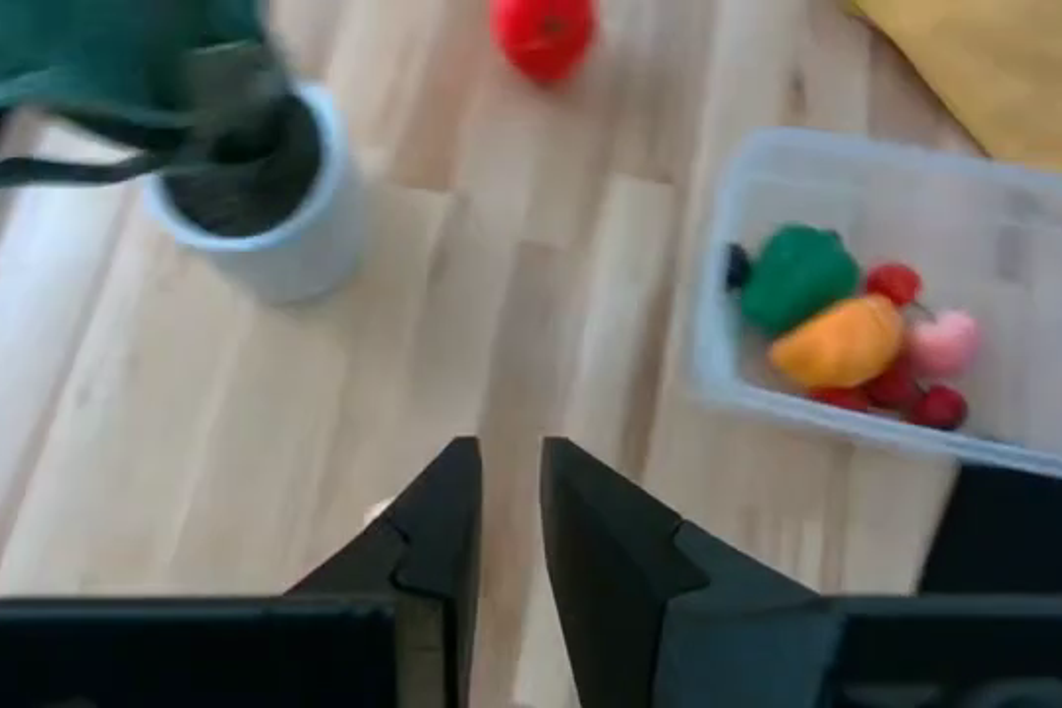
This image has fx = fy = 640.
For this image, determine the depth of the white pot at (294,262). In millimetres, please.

Approx. 299 millimetres.

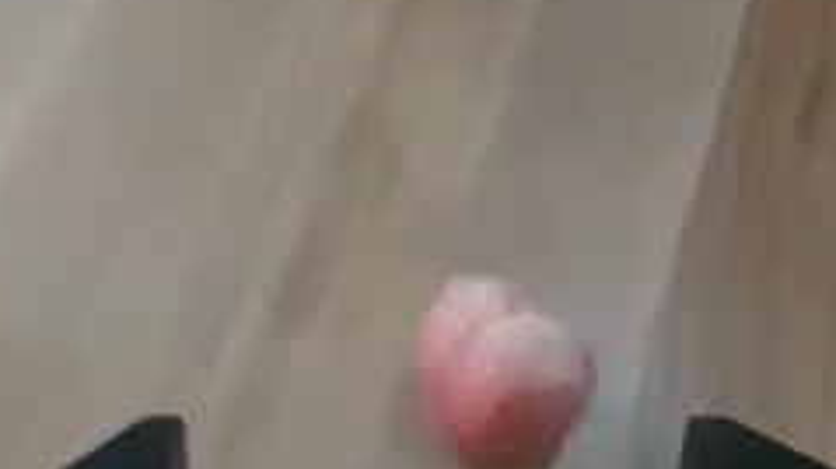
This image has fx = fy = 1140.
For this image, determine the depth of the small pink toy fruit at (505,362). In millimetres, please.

Approx. 186 millimetres.

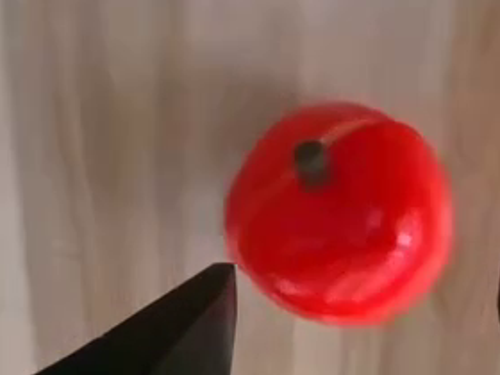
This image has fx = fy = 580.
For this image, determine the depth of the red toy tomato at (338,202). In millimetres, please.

Approx. 129 millimetres.

